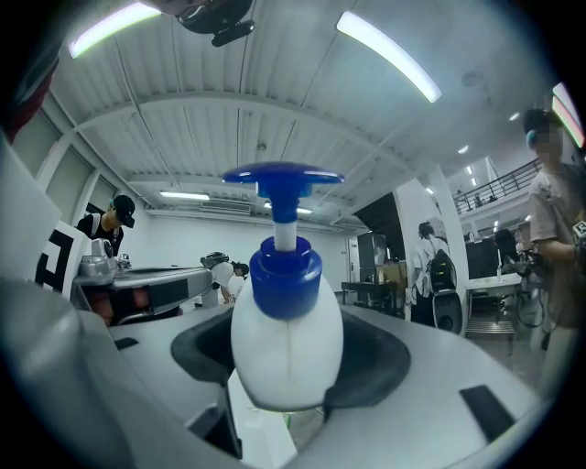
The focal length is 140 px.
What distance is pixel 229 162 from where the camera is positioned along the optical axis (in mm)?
2048

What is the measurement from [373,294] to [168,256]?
16.138 ft

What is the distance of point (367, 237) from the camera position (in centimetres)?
302.9

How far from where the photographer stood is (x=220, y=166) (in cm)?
210.6

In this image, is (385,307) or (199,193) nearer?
(385,307)

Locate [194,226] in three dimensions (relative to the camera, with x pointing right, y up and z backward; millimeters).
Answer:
(-2755, 239, -3273)

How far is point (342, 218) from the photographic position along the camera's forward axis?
13.055 ft

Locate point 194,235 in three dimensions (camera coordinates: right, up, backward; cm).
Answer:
(-271.2, -1.2, -322.5)

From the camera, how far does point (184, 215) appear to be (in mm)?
2959

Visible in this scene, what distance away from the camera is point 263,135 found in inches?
63.36

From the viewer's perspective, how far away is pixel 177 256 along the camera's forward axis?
2943 mm

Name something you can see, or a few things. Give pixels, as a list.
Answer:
- bottle [286, 353]

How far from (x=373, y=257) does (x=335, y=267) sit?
6.066 ft

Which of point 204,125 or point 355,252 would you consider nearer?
point 204,125

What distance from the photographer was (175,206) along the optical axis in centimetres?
297.7

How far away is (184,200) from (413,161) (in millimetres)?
4944

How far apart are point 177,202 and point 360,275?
502.8cm

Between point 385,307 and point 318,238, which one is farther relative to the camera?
point 318,238
